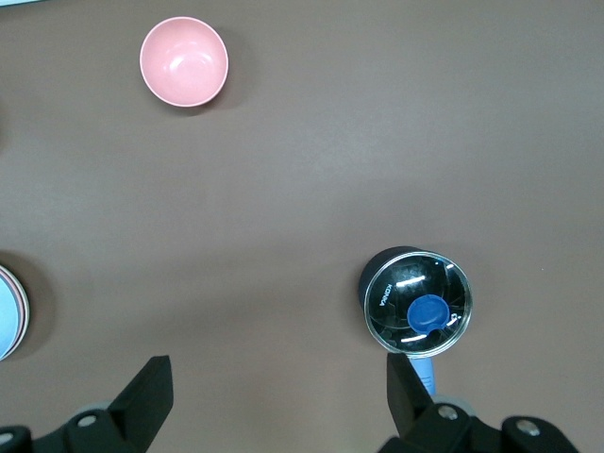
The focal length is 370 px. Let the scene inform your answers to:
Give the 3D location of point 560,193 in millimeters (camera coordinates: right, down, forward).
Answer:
(454, -60, 642)

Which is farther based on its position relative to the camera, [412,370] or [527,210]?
[527,210]

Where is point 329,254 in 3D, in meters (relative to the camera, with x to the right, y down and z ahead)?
(0.045, 0.047, 0.646)

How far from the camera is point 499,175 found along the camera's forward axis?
0.638m

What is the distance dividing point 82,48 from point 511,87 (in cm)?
73.2

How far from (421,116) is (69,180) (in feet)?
2.035

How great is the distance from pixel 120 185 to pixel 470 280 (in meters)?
0.643

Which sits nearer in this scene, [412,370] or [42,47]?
[412,370]

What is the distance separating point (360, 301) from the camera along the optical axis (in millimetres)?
607

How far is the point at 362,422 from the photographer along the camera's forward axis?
2.220 ft

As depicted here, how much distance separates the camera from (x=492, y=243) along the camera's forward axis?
0.649 m

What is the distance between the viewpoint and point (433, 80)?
622mm

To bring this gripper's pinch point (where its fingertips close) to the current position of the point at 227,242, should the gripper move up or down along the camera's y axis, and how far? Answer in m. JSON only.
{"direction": "up", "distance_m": 0.035}

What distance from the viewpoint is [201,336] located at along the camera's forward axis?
0.656 meters

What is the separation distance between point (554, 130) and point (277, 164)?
0.486 m

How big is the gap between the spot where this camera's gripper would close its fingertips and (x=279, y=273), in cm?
48.6

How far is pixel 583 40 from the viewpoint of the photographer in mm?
616

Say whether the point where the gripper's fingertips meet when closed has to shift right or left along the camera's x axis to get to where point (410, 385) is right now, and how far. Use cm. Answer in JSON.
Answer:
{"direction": "right", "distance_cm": 4.6}

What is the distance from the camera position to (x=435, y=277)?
1.823 feet

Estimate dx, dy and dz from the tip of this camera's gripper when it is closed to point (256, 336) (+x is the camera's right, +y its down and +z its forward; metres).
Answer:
(-0.076, 0.136, 0.494)

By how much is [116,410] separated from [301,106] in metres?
0.578

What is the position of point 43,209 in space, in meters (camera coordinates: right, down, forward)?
(-0.456, -0.032, 0.633)

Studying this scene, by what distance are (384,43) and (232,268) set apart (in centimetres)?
46.6

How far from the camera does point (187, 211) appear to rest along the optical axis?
0.637 meters
